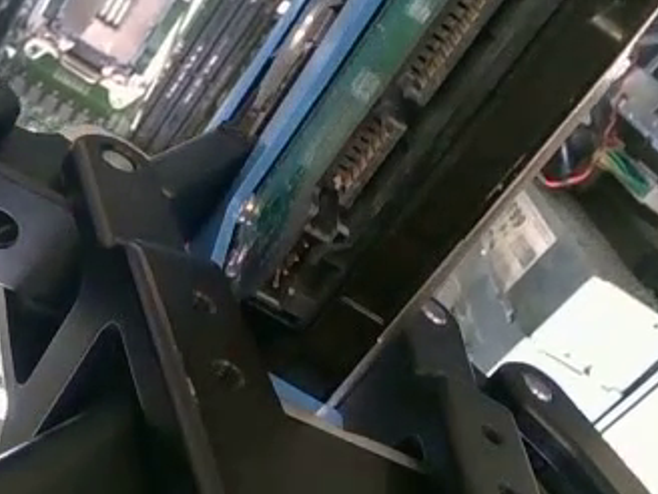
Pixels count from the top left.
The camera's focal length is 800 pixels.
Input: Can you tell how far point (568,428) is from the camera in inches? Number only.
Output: 4.7
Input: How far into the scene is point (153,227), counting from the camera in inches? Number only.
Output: 4.0
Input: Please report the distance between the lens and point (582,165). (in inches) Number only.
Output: 16.7
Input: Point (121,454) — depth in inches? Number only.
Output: 3.0
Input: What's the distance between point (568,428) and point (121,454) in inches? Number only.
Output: 2.8
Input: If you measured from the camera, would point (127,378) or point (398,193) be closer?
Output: point (127,378)
